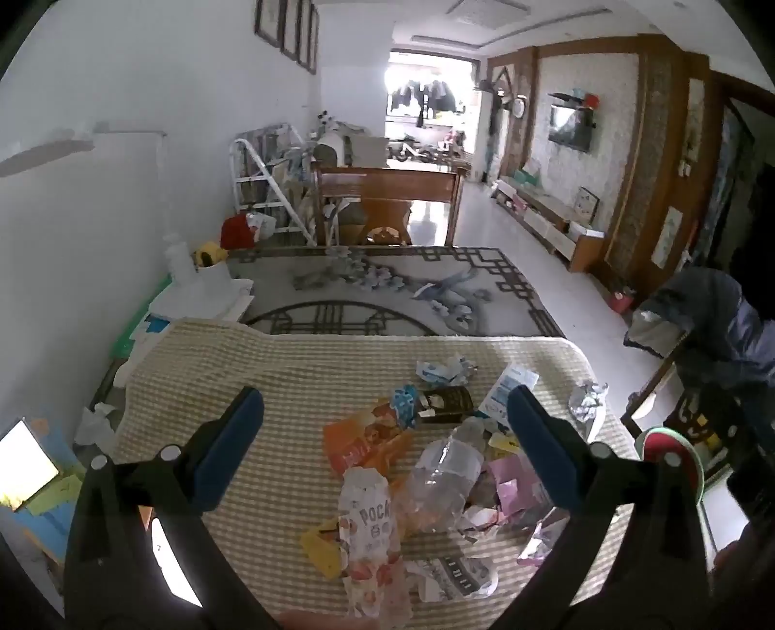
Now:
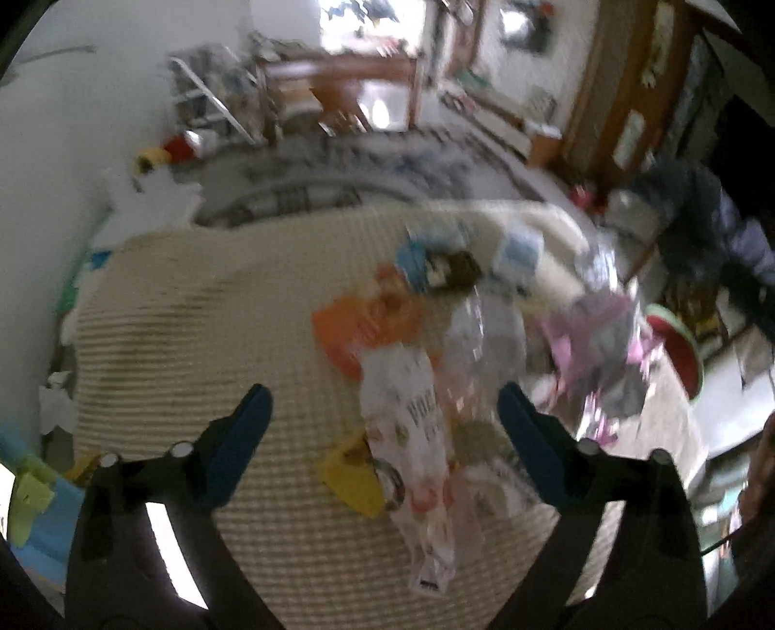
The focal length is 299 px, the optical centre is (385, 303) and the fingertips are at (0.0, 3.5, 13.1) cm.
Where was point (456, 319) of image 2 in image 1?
[424, 456]
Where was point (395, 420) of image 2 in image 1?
[350, 517]
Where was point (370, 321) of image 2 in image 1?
[364, 442]
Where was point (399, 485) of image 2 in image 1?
[349, 560]
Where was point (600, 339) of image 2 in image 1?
[542, 489]
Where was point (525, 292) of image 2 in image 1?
[504, 430]
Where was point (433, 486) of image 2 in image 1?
[369, 566]
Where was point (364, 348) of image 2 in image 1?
[355, 461]
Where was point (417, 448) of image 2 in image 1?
[362, 539]
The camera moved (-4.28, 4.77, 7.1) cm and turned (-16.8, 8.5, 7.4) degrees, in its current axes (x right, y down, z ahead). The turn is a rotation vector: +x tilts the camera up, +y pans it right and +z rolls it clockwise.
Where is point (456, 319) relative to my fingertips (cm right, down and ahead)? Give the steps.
In image 1: (424, 456)
Lens distortion: too large to triangulate
Depth: about 21.4 cm
Right of the camera = (x - centre x) * depth / focal length = (456 - 385) * 21.4 / 299 = 5.1 cm
Down from the camera = (y - centre y) * depth / focal length = (319 - 303) * 21.4 / 299 = 1.1 cm
Offset = (right, down, depth) - fingertips = (5.1, 1.1, 21.4) - (0.0, 3.5, 13.1) = (5.1, -2.4, 8.3) cm
Would closing now pinch that exact spot? no
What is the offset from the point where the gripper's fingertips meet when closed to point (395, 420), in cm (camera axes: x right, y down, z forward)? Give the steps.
In image 1: (350, 517)
Lens distortion: noticeable, but triangulation still works here
Without the rotation = (350, 517) rotated by (16.8, -8.5, -7.4) degrees = (332, 413)
Parallax in x = 332 - 395 = -63 px
Pixels from centre = 332 - 385 = -53 px
Depth = (focal length * move right - pixels from centre * move ahead) / parallax = (299 * (-4.28) - (-53) * 7.1) / (-63) = (-1279.72 - (-376.3)) / (-63) = -903.42 / (-63) = 14.3 cm
Right of the camera: about 0.5 cm
Down from the camera: about 5.9 cm
Offset = (right, down, depth) - fingertips = (0.5, 5.9, 14.3) - (0.0, 3.5, 13.1) = (0.5, 2.4, 1.2) cm
Would closing now pinch that exact spot? no
